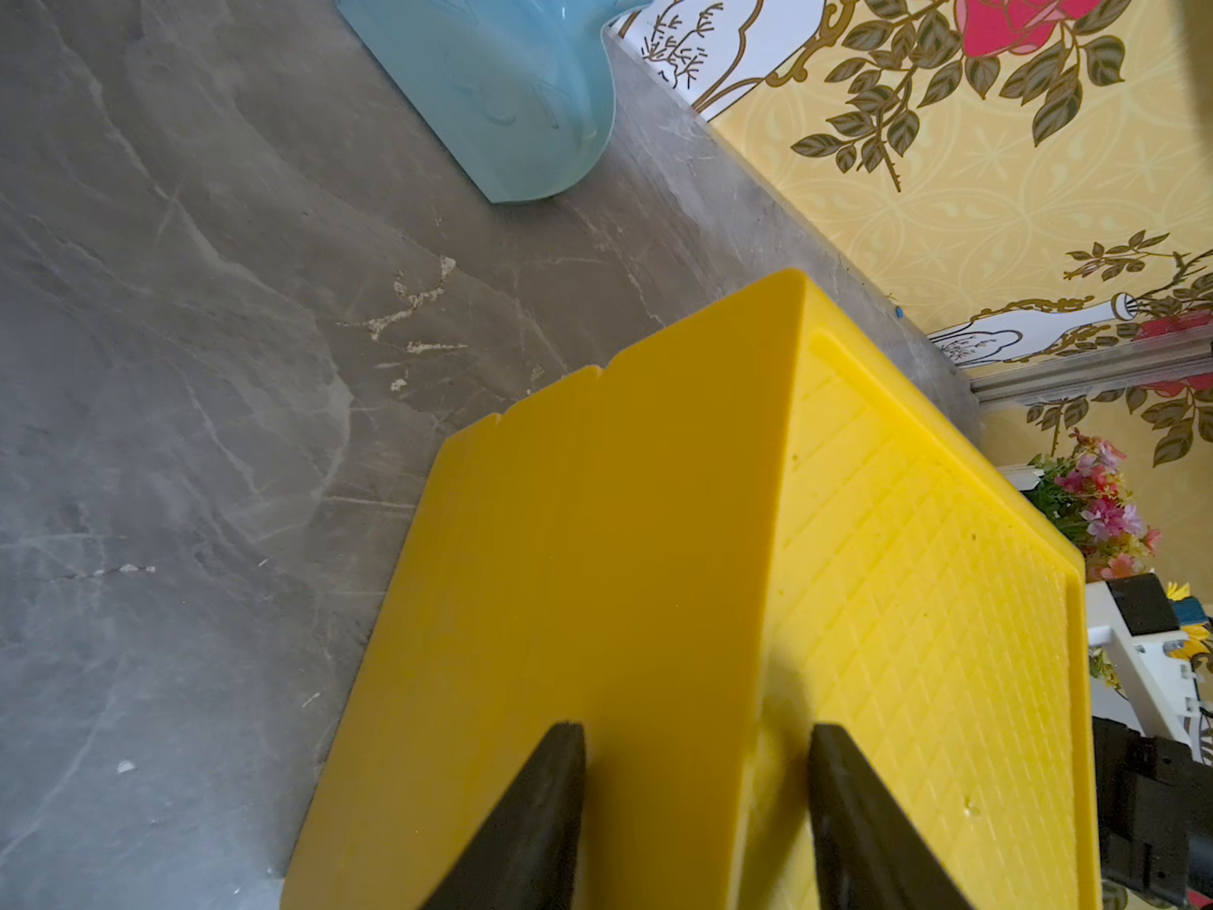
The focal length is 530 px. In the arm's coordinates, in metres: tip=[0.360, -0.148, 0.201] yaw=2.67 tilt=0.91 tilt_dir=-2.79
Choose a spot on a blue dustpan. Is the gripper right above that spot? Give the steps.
Blue dustpan: pixel (500, 70)
Going straight down, the gripper lands at: (685, 756)
Error right in the picture ≈ 0.032 m (as if seen from straight overhead; perspective puts the point's pixel left of the landing spot)
Error up in the picture ≈ 0.290 m
Picture right, in the arm's axes = (cos(yaw), sin(yaw)) = (cos(2.67), sin(2.67)) = (-0.891, 0.454)
Picture up, in the arm's axes = (-sin(yaw), cos(yaw)) = (-0.454, -0.891)
Move = error right × picture right + error up × picture up = 0.032 × (-0.891, 0.454) + 0.290 × (-0.454, -0.891) = (-0.160, -0.244) m
Target = tip + move = (0.360, -0.148) + (-0.160, -0.244) = (0.200, -0.392) m
Length of the move = √((-0.160)² + (-0.244)²) = 0.292 m
Lined up (within 0.02 m)? 0.292 ≥ 0.02, so no
